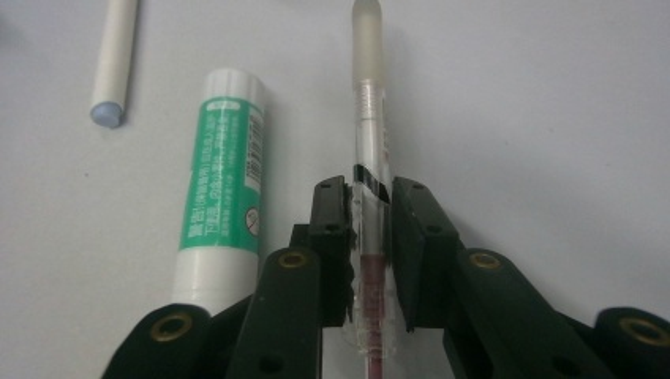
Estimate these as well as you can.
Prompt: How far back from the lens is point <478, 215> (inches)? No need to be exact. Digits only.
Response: 5

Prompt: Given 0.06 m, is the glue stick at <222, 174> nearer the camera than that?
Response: No.

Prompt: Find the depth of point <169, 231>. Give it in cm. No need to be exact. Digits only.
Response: 13

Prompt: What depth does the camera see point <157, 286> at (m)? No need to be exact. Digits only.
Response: 0.13

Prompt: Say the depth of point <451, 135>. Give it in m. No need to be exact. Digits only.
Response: 0.14

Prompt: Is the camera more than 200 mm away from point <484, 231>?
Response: No.

